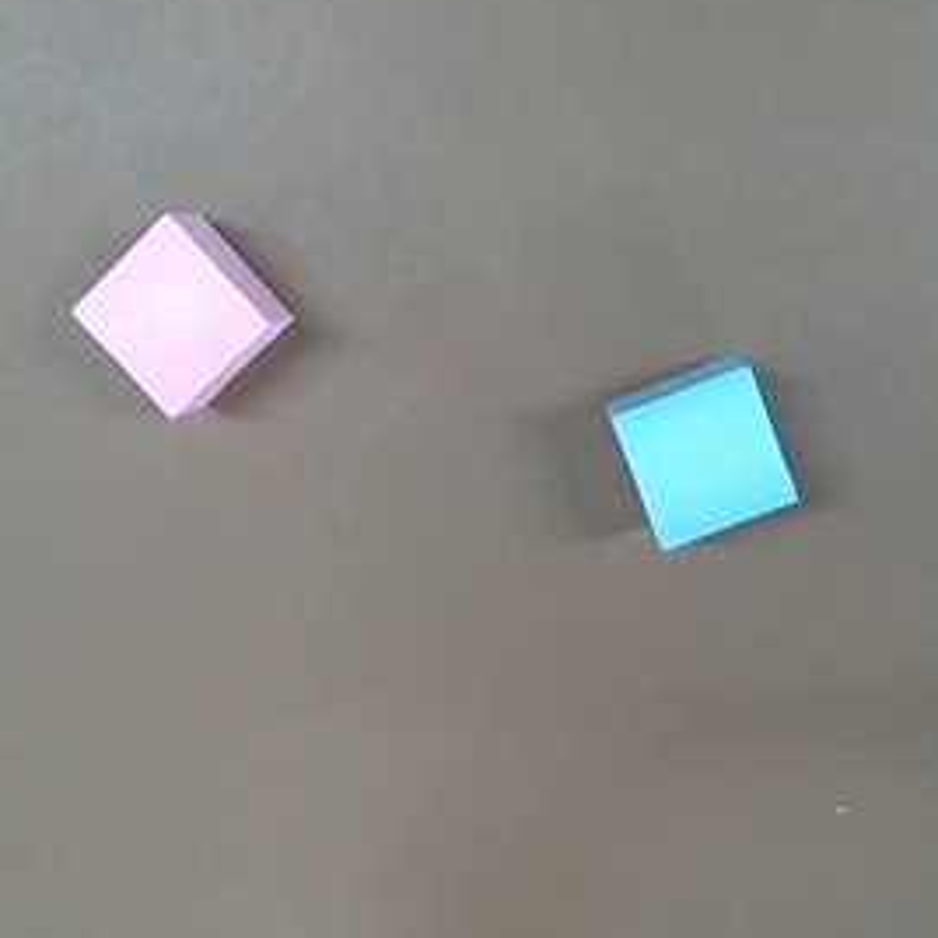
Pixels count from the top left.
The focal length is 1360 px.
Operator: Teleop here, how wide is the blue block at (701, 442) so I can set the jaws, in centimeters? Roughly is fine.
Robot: approx. 6 centimetres
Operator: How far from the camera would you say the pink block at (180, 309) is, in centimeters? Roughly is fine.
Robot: approx. 56 centimetres
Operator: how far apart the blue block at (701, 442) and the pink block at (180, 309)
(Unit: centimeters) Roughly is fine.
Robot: approx. 22 centimetres
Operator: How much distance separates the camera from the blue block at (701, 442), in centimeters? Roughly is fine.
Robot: approx. 56 centimetres
